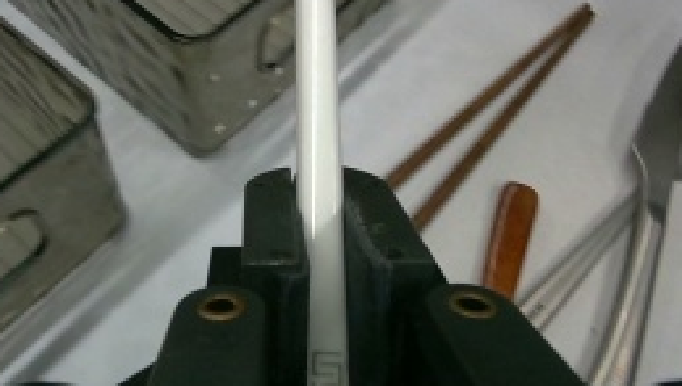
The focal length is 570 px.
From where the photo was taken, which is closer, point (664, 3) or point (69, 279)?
point (69, 279)

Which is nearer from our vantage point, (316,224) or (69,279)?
(316,224)

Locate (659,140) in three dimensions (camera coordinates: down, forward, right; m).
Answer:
(-0.024, 0.274, 0.141)

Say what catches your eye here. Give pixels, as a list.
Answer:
- white chopstick [313,19]

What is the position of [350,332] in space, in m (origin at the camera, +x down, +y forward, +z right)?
(0.021, 0.088, 0.001)

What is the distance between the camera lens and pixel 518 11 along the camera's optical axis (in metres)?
0.32

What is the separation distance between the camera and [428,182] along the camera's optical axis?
0.26 m

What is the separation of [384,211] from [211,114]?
0.472ft

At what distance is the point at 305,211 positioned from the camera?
9.6 cm

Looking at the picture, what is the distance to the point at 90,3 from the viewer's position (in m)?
0.20

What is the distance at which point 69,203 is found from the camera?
0.583 ft

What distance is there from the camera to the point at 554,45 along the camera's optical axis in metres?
0.31

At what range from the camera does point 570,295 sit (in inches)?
9.56

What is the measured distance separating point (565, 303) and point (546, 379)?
0.19m

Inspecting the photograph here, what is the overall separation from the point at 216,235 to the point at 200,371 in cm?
17.5

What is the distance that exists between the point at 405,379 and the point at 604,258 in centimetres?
20.0

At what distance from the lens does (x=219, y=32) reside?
18.2cm
